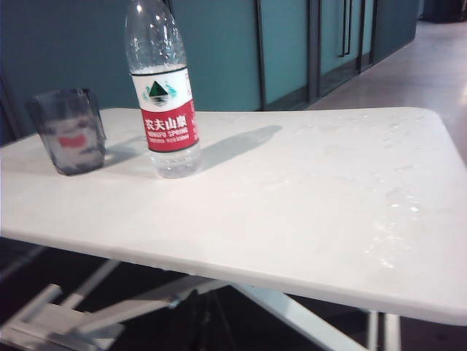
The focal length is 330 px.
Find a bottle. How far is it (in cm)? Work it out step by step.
Position in the image: (156, 58)
Opposite edges: (137, 92), (189, 82)
Span in pixels = √((189 − 137)² + (92 − 82)²) = 53 px
Physical span ≈ 6.0 cm
Depth = focal length × physical span ÷ span in pixels = 330 × 6.0 ÷ 53 = 37.4 cm
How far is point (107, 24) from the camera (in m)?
1.71
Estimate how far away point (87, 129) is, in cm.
44.7
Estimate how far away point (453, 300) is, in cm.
21.9
